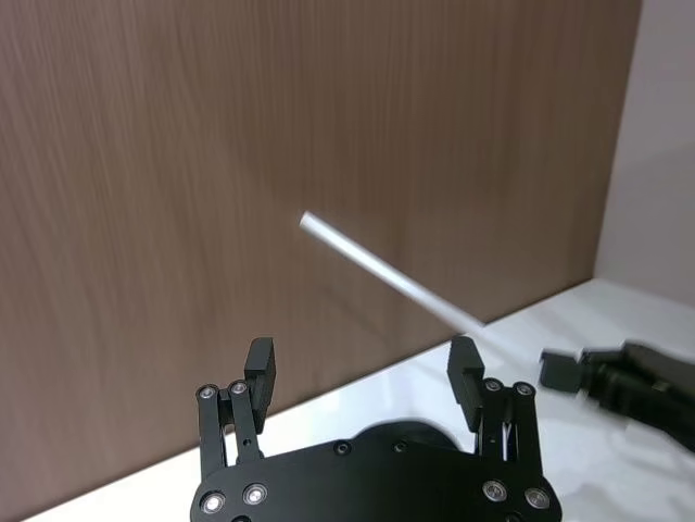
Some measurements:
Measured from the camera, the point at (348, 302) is 42.2 centimeters away.
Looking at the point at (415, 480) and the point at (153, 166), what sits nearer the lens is the point at (415, 480).
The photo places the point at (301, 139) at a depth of 33.2 centimeters.
